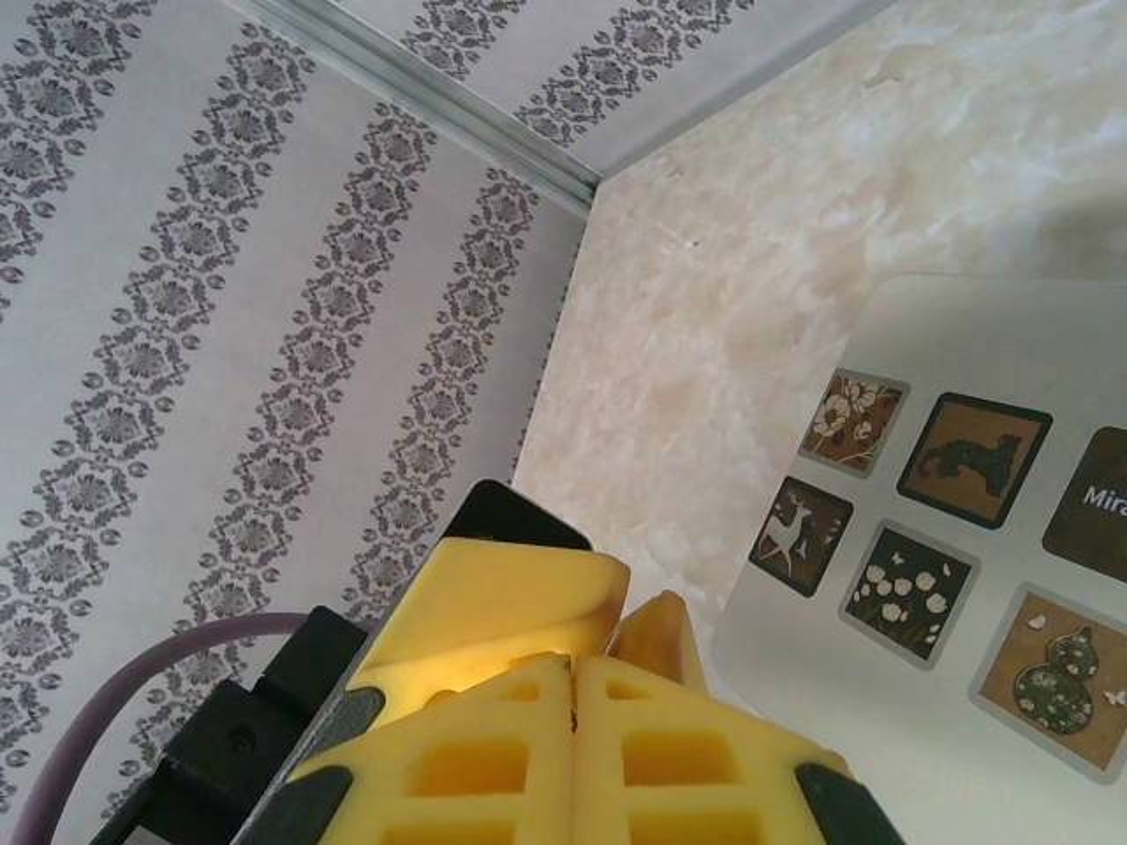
1. Determine the physical width of the brown square at (x=979, y=444). Use cm.
Approximately 3.6 cm.
2. Where along the depth axis is the brown square at (x=979, y=444), counting from the camera, in cm?
Approximately 22.2 cm.
